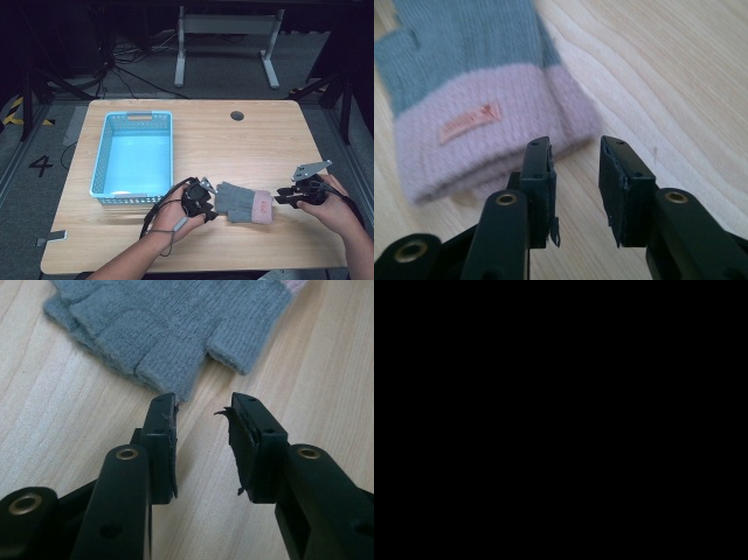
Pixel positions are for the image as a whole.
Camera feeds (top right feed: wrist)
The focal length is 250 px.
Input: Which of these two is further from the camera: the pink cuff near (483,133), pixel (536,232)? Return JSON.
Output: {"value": "pink cuff near (483,133)"}
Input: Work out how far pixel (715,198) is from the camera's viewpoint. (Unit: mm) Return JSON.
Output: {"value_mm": 143}
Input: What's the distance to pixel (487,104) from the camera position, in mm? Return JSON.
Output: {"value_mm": 136}
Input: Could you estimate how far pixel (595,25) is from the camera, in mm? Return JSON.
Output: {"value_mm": 179}
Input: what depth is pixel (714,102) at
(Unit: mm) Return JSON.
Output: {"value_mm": 161}
